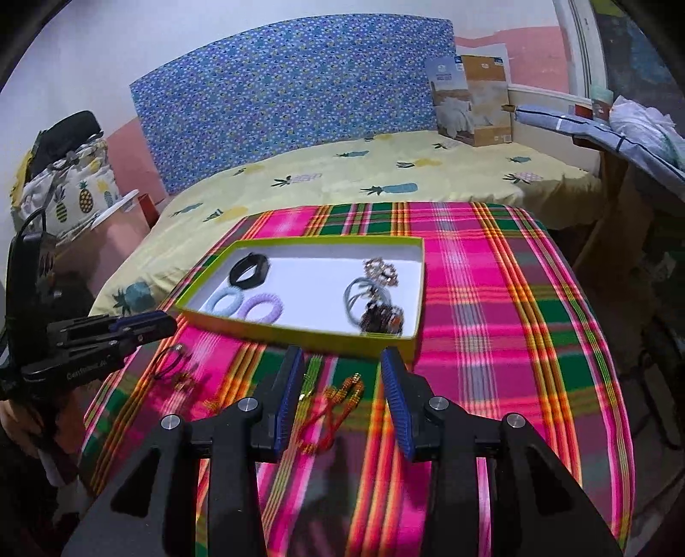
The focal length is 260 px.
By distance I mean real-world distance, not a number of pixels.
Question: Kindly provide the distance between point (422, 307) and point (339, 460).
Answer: about 16.6 centimetres

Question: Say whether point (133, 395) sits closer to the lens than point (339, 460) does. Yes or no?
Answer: no

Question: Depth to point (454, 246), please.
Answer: about 33.2 centimetres

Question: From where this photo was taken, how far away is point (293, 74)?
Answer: about 106.4 centimetres

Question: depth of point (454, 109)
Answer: about 110.1 centimetres

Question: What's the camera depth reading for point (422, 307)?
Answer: about 25.9 centimetres

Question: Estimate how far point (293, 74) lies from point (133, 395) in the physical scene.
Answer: about 153.5 centimetres

